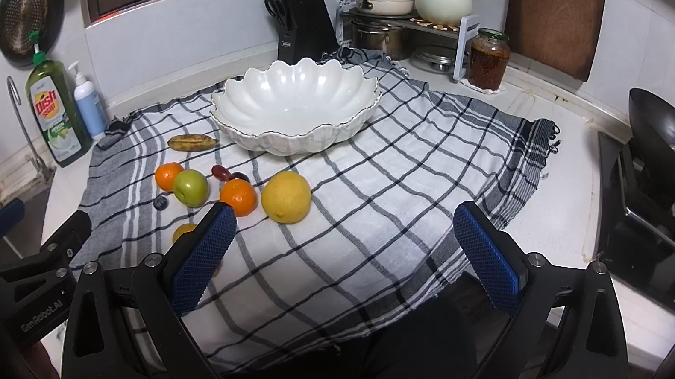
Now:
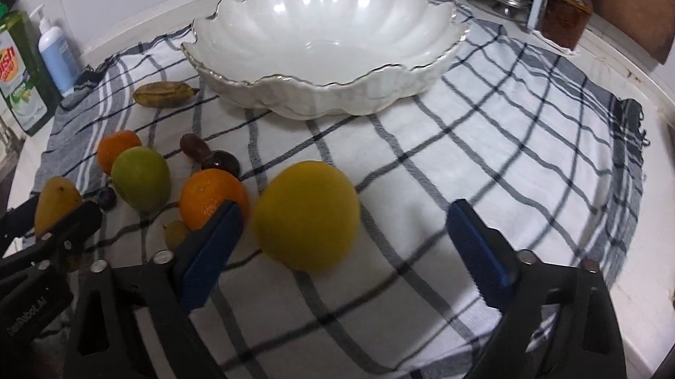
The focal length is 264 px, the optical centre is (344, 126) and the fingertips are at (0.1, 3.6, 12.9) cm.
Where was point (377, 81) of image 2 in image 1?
[318, 133]
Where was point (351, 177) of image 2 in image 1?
[310, 184]
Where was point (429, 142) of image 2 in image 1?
[355, 165]
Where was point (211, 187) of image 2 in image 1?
[240, 186]
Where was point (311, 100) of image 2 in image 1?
[287, 144]
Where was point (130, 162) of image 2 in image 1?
[185, 178]
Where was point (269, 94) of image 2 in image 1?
[266, 142]
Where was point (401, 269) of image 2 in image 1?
[335, 224]
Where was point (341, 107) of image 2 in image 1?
[303, 148]
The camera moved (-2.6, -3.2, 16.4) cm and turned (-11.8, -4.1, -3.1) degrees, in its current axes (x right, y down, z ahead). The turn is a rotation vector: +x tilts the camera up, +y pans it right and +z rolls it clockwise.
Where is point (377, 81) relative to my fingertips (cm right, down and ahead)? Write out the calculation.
Match in image 1: (318, 133)
Lens distortion: small
Without the rotation = (318, 133) rotated by (11.8, 4.1, 3.1) degrees = (338, 77)
Parallax in x = 338 - 377 = -39 px
Pixels from centre = 338 - 344 = -6 px
Depth = (focal length * move right - pixels from centre * move ahead) / parallax = (264 * (-2.6) - (-6) * 16.4) / (-39) = (-686.4 - (-98.4)) / (-39) = -588 / (-39) = 15.1 cm
Right of the camera = (x - centre x) * depth / focal length = (377 - 344) * 15.1 / 264 = 1.9 cm
Down from the camera = (y - centre y) * depth / focal length = (81 - 126) * 15.1 / 264 = -2.6 cm
From the fingertips = (right, down, depth) - fingertips = (1.9, -2.6, 15.1) - (0.1, 3.6, 12.9) = (1.8, -6.2, 2.2) cm
Between the fingers? no
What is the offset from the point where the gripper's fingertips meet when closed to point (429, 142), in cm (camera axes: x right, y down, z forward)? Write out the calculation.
Match in image 1: (355, 165)
Lens distortion: small
Without the rotation = (355, 165) rotated by (11.8, 4.1, 3.1) degrees = (373, 111)
Parallax in x = 373 - 429 = -56 px
Pixels from centre = 373 - 344 = 29 px
Depth = (focal length * move right - pixels from centre * move ahead) / parallax = (264 * (-2.6) - 29 * 16.4) / (-56) = (-686.4 - 475.6) / (-56) = -1162 / (-56) = 20.8 cm
Right of the camera ~ 6.9 cm
Down from the camera ~ 1.3 cm
From the fingertips = (right, down, depth) - fingertips = (6.9, 1.3, 20.8) - (0.1, 3.6, 12.9) = (6.8, -2.3, 7.9) cm
Between the fingers? no
